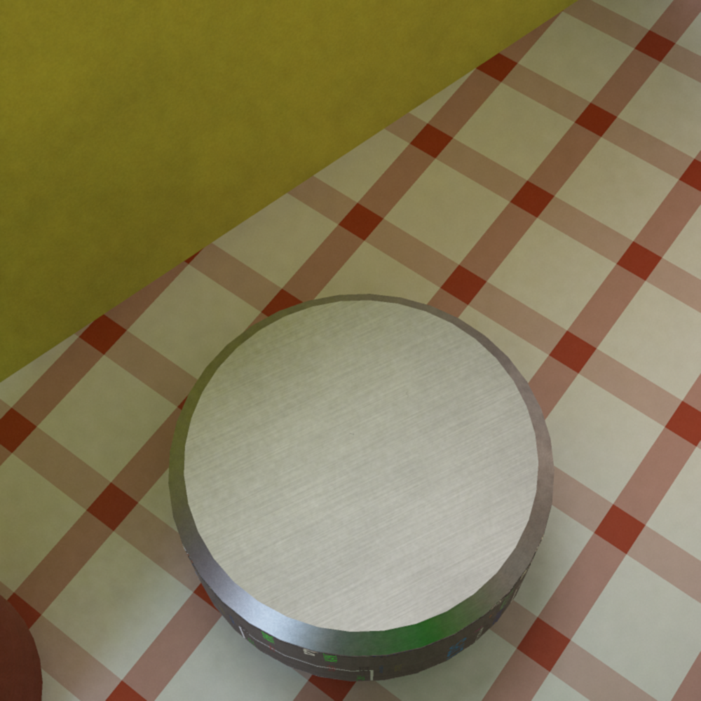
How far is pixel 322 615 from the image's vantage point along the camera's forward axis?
0.759ft

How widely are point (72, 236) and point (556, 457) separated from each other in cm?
13.0

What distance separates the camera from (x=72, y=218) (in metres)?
0.265

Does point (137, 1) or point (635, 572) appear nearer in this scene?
point (137, 1)

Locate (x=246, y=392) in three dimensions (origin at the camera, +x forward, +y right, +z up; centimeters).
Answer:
(25.4, -2.3, -0.9)

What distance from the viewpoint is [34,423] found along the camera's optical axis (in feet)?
0.950

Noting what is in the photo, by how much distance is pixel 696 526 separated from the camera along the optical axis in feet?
0.902

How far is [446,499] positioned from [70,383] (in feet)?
0.359

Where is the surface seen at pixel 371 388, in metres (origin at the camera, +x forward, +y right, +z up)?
(0.254, 0.005, -0.009)

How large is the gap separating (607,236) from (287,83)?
0.321 ft

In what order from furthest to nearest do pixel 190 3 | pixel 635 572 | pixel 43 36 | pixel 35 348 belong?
pixel 35 348, pixel 635 572, pixel 190 3, pixel 43 36

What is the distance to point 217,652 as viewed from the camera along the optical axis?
263 millimetres

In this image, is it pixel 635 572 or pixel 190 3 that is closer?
pixel 190 3

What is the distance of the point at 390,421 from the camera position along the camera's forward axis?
0.250 meters

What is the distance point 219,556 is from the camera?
0.237m

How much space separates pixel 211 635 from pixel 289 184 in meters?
0.126

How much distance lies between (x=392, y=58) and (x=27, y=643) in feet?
0.574

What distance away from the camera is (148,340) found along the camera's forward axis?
0.300 m

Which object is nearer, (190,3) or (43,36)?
(43,36)

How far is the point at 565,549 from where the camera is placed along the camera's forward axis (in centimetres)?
27.3

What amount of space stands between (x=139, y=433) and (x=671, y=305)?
144mm

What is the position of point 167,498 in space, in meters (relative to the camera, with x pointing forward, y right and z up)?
(0.280, -0.045, -0.036)

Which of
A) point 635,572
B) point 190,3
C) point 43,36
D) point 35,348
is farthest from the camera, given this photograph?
point 35,348
